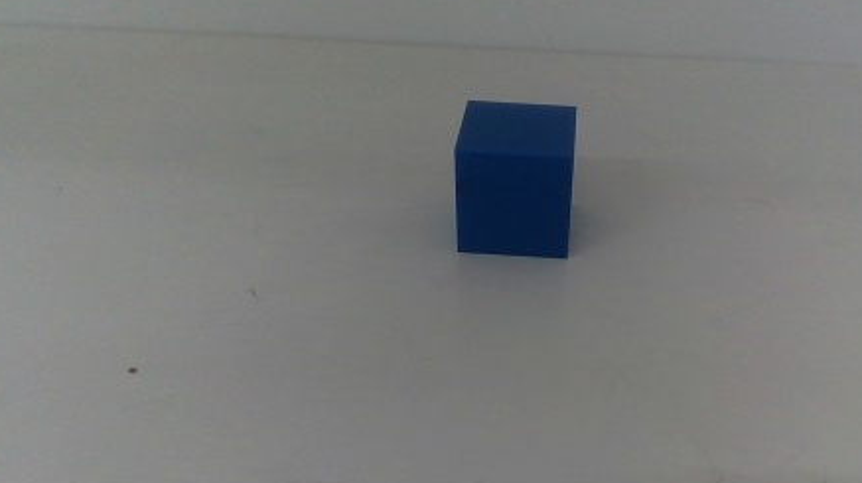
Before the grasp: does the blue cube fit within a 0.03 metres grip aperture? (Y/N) N
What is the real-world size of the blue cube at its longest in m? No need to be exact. 0.07 metres
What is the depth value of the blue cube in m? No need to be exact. 0.39 metres
